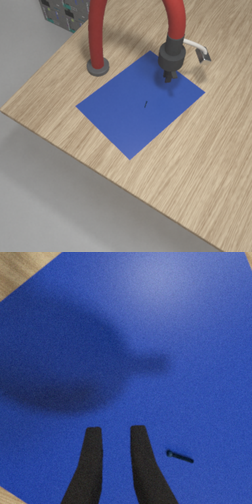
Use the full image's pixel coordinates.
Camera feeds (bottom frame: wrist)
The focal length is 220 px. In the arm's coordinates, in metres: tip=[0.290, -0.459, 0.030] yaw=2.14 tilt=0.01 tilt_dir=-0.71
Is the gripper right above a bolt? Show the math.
Bolt: pixel (178, 456)
Going straight down, the gripper lands at: (115, 381)
Error right in the picture ≈ 0.058 m
Error up in the picture ≈ -0.085 m
Picture right, in the arm's axes = (cos(yaw), sin(yaw)) = (cos(2.14), sin(2.14)) = (-0.539, 0.842)
Picture up, in the arm's axes = (-sin(yaw), cos(yaw)) = (-0.842, -0.539)
Move = error right · picture right + error up · picture up = 0.058 · (-0.539, 0.842) + (-0.085) · (-0.842, -0.539) = (0.040, 0.095) m
Target = tip + move = (0.290, -0.459) + (0.040, 0.095) = (0.330, -0.364) m
Length of the move = √(0.040² + 0.095²) = 0.103 m
Lined up (within 0.02 m)? 0.103 ≥ 0.02, so no
